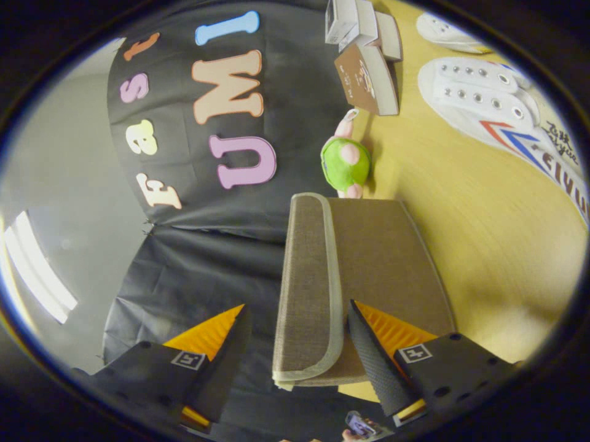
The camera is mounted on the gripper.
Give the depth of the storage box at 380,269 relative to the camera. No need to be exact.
About 7 in
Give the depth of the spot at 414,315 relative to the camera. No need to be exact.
About 6 in
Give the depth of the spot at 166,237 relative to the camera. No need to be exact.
About 48 in
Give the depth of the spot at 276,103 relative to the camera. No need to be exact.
About 27 in
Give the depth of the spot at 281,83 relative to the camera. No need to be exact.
About 24 in
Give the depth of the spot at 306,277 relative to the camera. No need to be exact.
About 7 in
